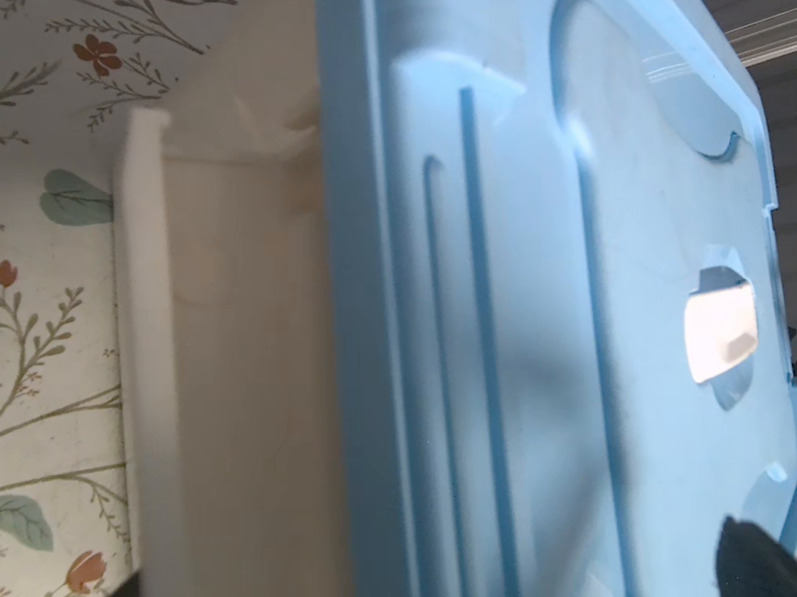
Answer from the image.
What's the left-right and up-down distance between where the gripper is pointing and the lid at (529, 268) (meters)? Right 0.011 metres / up 0.046 metres.
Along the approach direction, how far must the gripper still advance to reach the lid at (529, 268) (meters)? 0.015 metres.
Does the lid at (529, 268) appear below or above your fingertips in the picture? Above.
